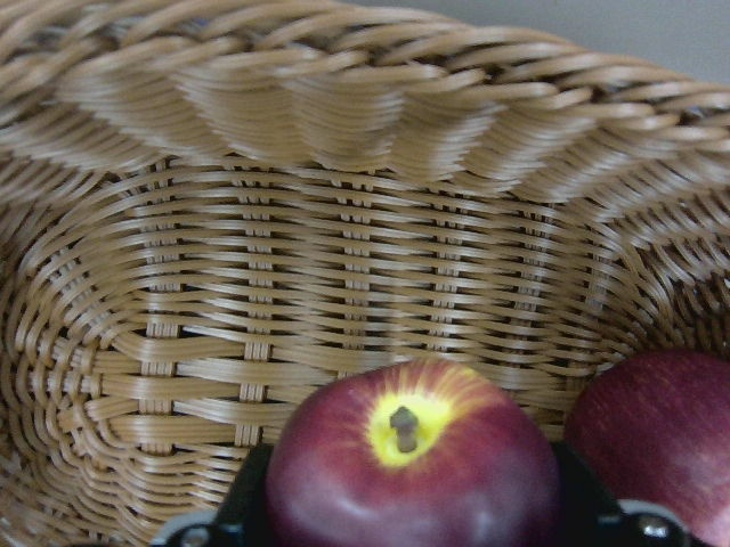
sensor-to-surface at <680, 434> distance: 17.3 cm
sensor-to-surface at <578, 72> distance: 12.9 cm
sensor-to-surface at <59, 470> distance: 20.4 cm
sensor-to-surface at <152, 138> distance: 15.8 cm
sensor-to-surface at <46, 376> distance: 19.5 cm
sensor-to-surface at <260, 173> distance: 18.4 cm
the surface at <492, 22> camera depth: 18.9 cm
